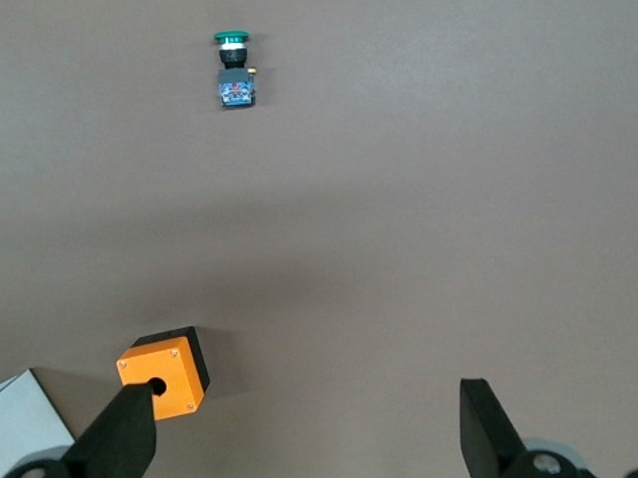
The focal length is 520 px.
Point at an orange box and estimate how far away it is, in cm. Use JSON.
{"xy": [167, 360], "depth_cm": 56.7}
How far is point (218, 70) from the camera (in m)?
0.579
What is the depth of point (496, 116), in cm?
58.5
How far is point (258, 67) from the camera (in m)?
0.578
